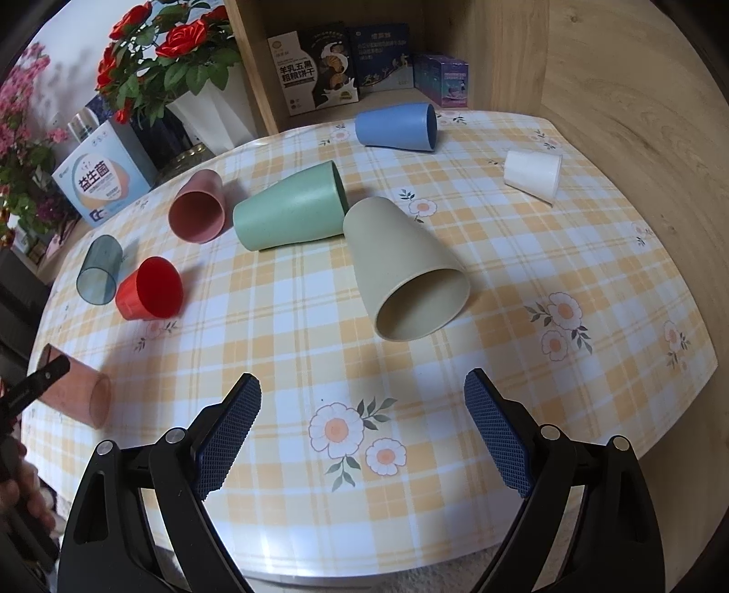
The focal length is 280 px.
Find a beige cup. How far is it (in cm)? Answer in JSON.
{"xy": [405, 269], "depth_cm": 15.9}
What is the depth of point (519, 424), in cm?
7.2
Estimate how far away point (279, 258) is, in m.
0.273
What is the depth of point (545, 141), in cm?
35.9
